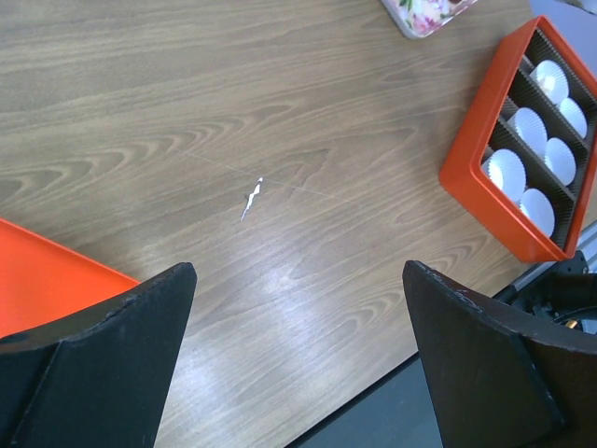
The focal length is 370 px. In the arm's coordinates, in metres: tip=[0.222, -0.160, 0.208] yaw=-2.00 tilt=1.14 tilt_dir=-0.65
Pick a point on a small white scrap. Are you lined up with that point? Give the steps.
Small white scrap: at (257, 187)
Going straight down, the gripper lands at: (208, 289)
Gap right in the picture: about 0.044 m
Gap up in the picture: about 0.099 m
Picture right, in the arm's axes = (cos(yaw), sin(yaw)) = (cos(-2.00), sin(-2.00)) = (-0.416, -0.909)
Picture up, in the arm's axes = (-sin(yaw), cos(yaw)) = (0.909, -0.416)
Move = gap right * picture right + gap up * picture up = 0.044 * (-0.416, -0.909) + 0.099 * (0.909, -0.416) = (0.072, -0.081) m
Goal = tip + move = (0.222, -0.160) + (0.072, -0.081) = (0.294, -0.241) m
Distance to move = sqrt(0.072^2 + (-0.081)^2) = 0.108 m
Lined up (within 0.02 m)? 0.108 >= 0.02, so no
